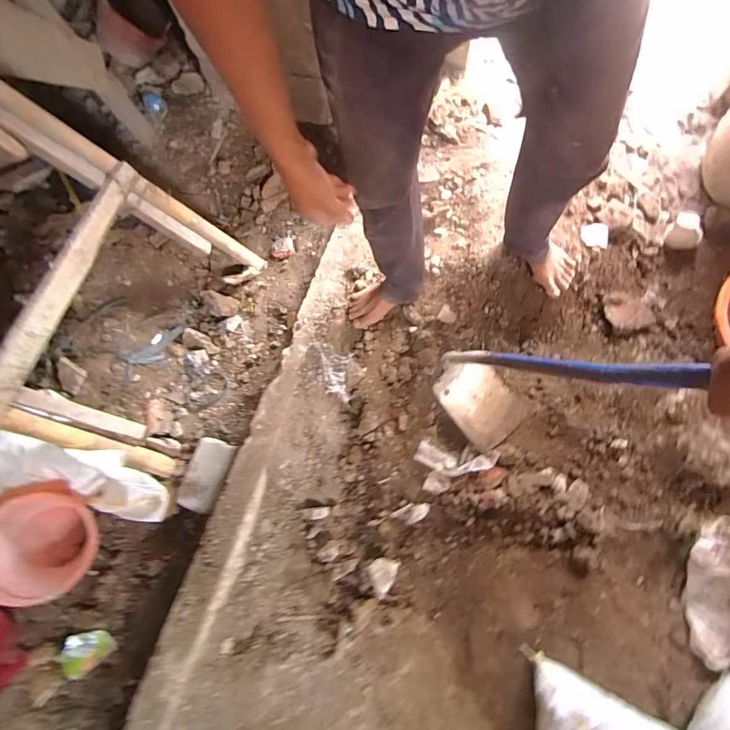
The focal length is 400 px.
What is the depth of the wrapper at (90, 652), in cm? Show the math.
Opposite edges: (62, 675), (110, 634)
True size ~ 15.9 cm
Size in the image = sqrt((110 - 62)**2 + (675 - 634)**2) = 63 px
Distance = focal length * true size / size in the image = 400 * 15.9 / 63 = 101.0 cm
